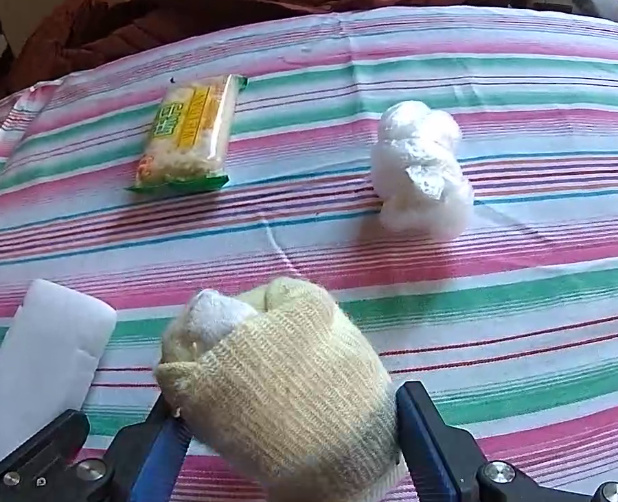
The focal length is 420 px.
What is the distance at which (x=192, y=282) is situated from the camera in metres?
0.195

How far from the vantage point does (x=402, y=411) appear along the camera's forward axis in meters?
0.106

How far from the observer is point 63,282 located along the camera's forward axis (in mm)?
207

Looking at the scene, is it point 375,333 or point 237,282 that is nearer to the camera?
point 375,333

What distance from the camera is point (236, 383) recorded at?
91 mm

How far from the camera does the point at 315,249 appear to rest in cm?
19.6

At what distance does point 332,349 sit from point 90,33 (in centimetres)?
58.3

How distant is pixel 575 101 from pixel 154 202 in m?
0.278

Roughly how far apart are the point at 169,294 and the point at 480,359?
141mm

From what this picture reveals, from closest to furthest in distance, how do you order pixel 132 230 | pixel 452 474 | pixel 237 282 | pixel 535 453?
pixel 452 474 → pixel 535 453 → pixel 237 282 → pixel 132 230

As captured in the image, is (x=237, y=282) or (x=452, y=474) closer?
(x=452, y=474)

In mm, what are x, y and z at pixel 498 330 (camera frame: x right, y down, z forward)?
(78, 32, 158)

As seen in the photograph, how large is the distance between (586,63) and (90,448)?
0.403m

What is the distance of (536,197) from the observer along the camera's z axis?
193mm

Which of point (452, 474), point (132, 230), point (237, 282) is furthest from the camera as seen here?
point (132, 230)

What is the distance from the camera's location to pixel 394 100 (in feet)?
0.819

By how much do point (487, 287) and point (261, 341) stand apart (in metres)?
0.115

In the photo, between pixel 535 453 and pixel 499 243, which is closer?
pixel 535 453

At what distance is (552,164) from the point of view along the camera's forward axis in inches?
8.02

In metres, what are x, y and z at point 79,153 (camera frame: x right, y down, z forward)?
(-0.169, -0.075, 0.276)

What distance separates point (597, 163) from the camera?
200 millimetres

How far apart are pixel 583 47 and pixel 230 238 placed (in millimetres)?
321

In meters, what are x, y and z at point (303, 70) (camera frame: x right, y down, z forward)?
(-0.003, -0.130, 0.284)
